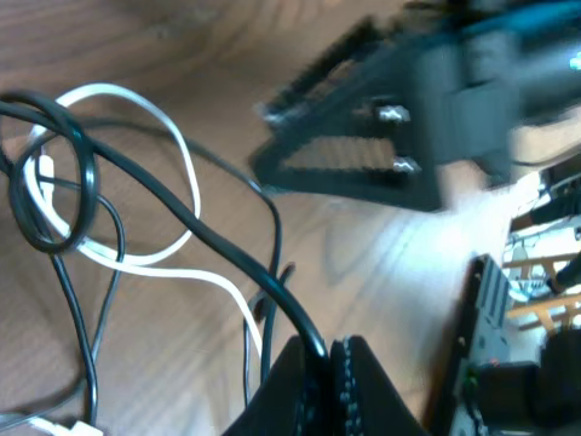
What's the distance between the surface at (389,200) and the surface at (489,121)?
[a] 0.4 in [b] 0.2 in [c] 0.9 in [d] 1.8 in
d
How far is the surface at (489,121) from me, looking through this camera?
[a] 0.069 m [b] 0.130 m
b
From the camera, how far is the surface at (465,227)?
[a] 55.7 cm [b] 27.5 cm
a
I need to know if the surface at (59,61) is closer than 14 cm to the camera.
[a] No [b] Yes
a
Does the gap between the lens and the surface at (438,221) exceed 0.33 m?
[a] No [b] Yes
b
